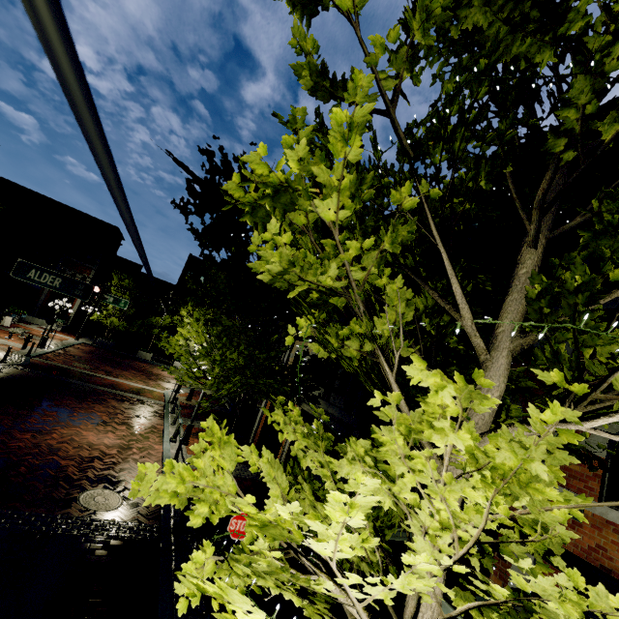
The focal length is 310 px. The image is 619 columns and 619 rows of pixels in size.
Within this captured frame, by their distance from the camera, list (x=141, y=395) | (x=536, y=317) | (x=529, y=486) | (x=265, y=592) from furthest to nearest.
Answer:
1. (x=141, y=395)
2. (x=265, y=592)
3. (x=536, y=317)
4. (x=529, y=486)

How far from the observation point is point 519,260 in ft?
9.48

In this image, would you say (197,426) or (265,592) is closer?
(265,592)

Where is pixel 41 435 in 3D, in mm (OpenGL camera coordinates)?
(-8679, -4081, -10008)

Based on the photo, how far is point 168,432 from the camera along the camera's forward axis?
13.7 meters

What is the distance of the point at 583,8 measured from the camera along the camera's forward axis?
2119mm

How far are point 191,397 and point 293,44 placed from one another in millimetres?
21664

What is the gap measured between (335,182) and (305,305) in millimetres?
1479

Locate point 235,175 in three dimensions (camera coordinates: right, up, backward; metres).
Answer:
(-0.53, 0.96, -2.23)

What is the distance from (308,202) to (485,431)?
2390 mm

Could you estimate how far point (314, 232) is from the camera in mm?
3498

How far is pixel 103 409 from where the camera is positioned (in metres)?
14.2

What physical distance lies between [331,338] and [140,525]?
317 inches

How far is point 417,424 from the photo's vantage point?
1944mm

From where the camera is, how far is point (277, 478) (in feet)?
9.07

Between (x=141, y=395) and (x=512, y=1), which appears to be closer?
(x=512, y=1)

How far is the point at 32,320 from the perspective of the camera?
3028 cm

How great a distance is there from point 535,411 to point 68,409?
53.3 feet

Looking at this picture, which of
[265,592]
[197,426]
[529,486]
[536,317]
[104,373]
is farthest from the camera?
[104,373]

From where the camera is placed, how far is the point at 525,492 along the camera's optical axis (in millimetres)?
1638

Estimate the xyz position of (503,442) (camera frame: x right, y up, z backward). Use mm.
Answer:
(1033, -708, -1648)

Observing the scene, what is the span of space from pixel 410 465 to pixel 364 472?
0.42 metres

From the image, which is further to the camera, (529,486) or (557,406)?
(529,486)
